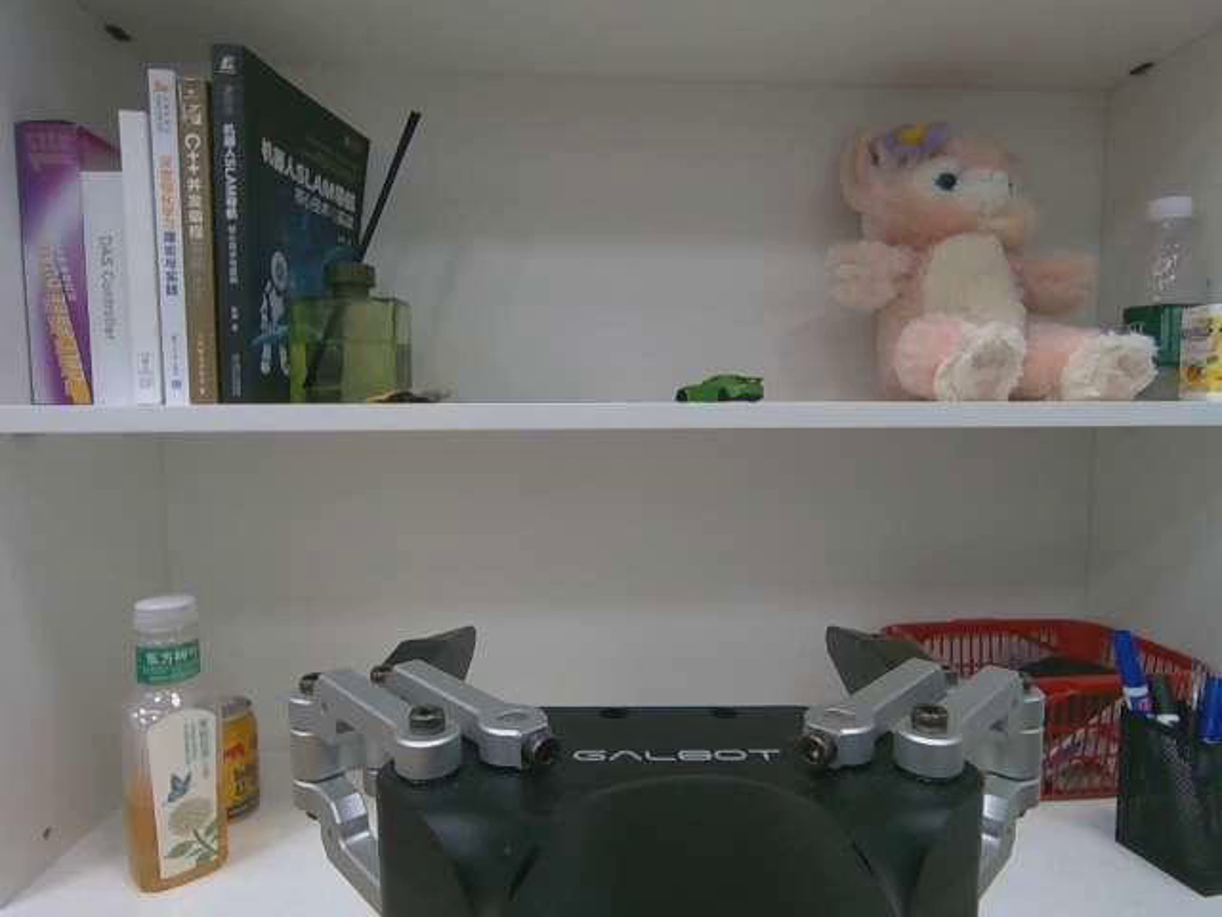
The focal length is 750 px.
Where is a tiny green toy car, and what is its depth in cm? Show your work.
Position in the image: (722, 386)
Endpoints: (678, 388), (762, 388)
Size in pixels = 762 - 678 = 84 px
Physical size: about 7.6 cm
Distance from the camera = focal length * physical size / size in pixels = 750 * 7.6 / 84 = 67.9 cm
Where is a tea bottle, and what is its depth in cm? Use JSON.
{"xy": [170, 774], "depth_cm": 53.2}
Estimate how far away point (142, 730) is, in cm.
52.6
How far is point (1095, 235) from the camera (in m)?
0.79
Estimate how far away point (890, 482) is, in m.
0.80
